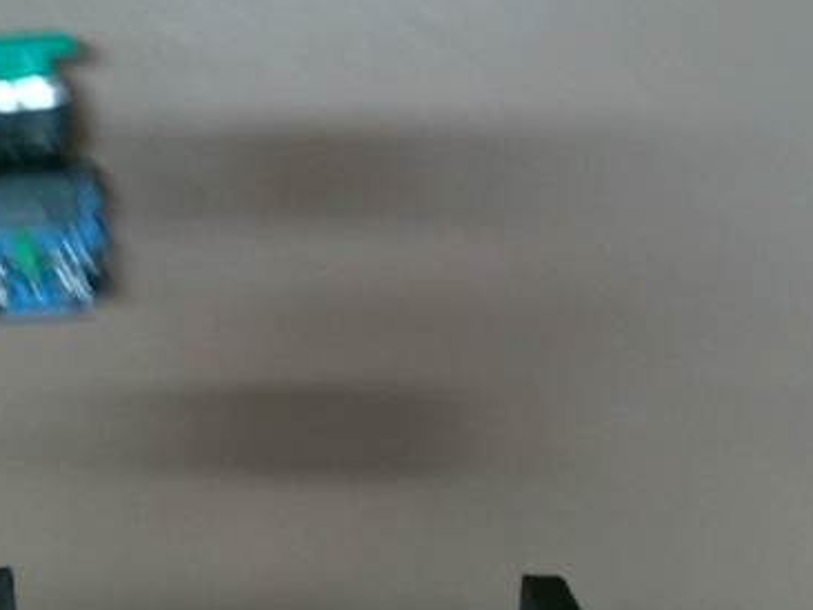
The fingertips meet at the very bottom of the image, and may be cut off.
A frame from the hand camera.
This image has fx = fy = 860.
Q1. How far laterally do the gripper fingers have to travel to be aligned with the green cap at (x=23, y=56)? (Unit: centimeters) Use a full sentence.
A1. Seen from the wrist camera, the green cap at (x=23, y=56) is offset from the fingertips by 7.4cm left.

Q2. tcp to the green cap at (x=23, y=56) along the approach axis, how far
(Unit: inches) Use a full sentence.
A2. The approach-axis offset between the TCP and the green cap at (x=23, y=56) is 3.5in.

